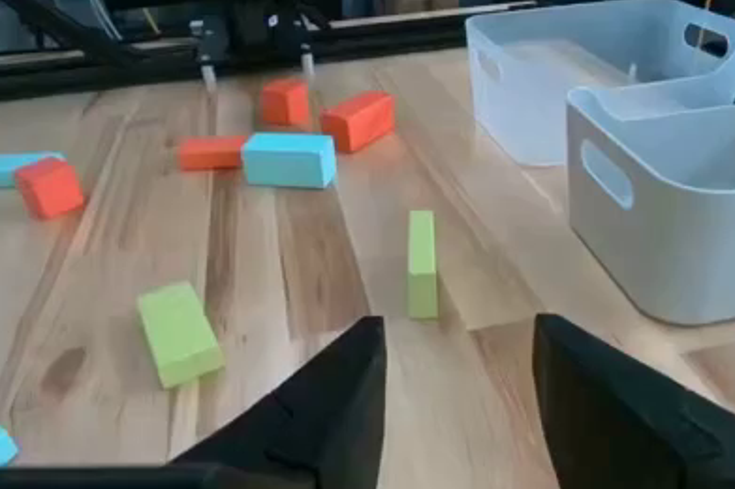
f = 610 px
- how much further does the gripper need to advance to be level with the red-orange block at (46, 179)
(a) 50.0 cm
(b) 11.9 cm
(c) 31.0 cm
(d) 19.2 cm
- (c) 31.0 cm
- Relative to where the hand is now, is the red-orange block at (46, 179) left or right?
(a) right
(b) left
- (b) left
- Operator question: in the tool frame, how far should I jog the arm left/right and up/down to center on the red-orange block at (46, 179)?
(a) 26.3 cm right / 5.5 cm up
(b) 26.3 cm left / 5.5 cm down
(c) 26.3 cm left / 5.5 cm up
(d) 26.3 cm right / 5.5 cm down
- (b) 26.3 cm left / 5.5 cm down
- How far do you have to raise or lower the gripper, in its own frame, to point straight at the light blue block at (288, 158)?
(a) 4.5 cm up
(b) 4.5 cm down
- (b) 4.5 cm down
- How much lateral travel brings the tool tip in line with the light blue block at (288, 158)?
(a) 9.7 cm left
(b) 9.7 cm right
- (a) 9.7 cm left
